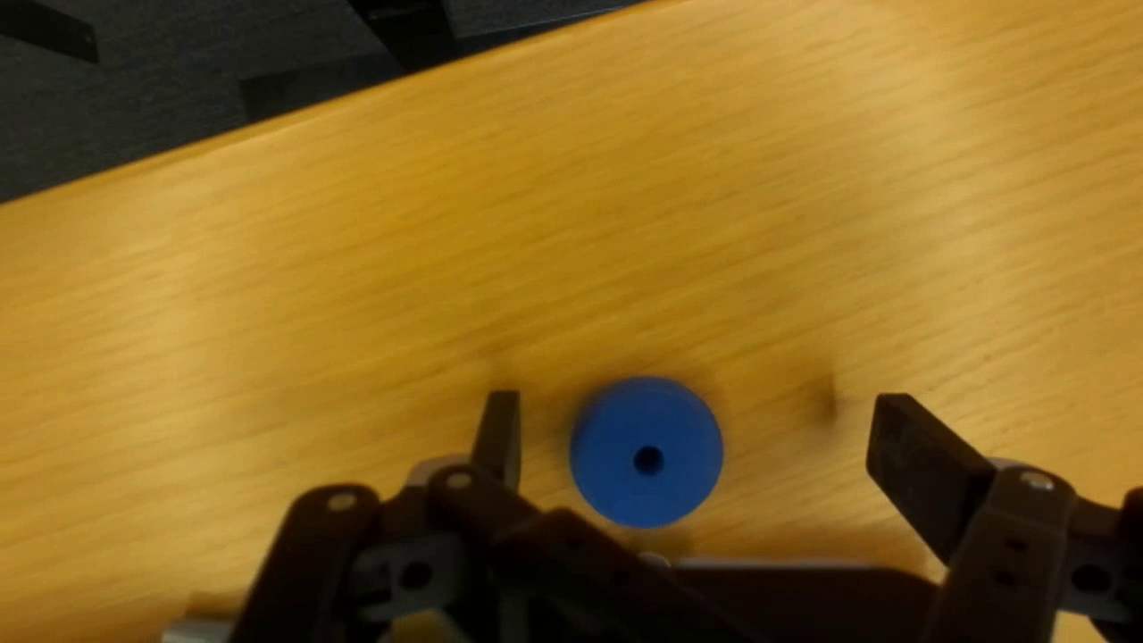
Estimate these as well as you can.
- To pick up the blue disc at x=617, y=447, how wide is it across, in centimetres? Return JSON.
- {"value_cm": 3.8}
